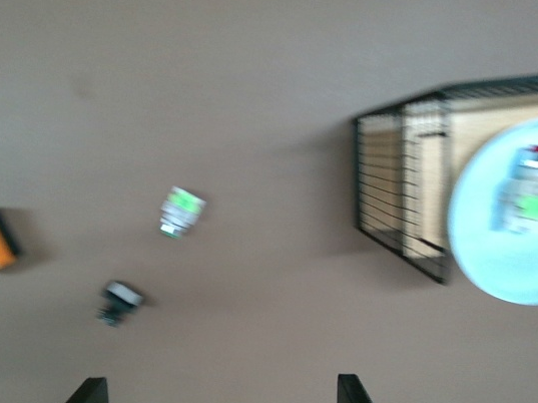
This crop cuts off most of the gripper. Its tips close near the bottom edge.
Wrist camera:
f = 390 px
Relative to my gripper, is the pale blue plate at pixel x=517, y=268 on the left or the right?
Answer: Aligning the TCP with the pale blue plate at pixel x=517, y=268 requires a shift to the right.
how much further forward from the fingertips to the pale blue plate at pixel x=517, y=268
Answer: Projected onto the approach axis, the distance from the fingertips to the pale blue plate at pixel x=517, y=268 comes to 24.0 centimetres.
